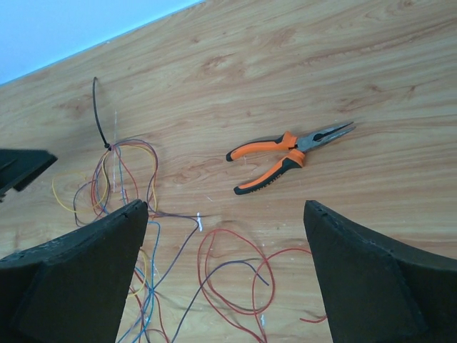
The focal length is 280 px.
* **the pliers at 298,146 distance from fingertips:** 21.0 cm.
